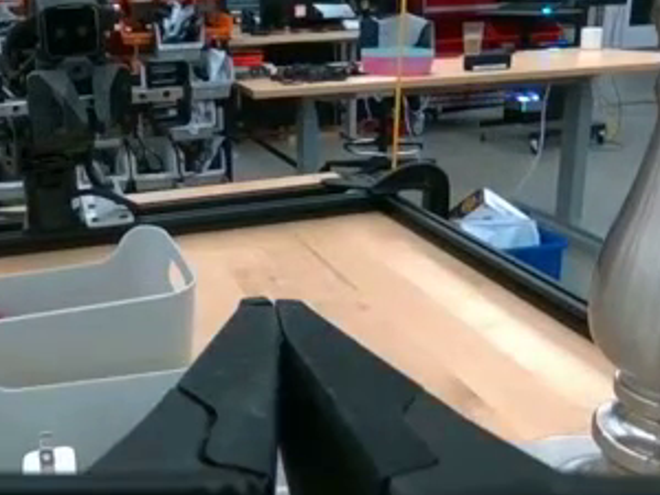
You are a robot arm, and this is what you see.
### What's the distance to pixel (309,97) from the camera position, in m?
2.420

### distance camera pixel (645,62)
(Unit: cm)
267.6

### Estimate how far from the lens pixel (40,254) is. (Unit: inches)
25.9

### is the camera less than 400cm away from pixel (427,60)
yes

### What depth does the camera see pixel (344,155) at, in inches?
139.0

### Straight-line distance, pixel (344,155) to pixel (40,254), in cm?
293.0

